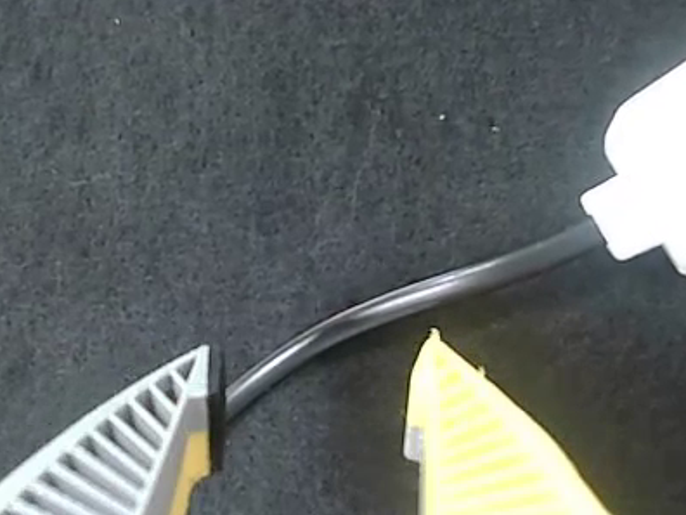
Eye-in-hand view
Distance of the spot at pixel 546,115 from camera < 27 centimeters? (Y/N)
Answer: Y
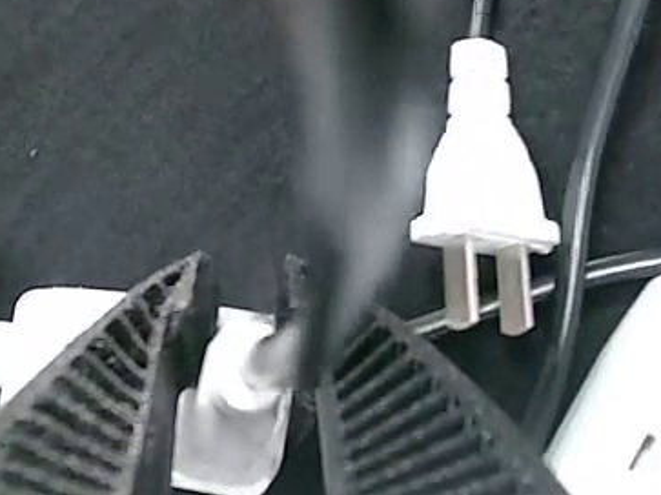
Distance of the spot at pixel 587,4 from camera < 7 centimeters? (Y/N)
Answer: N
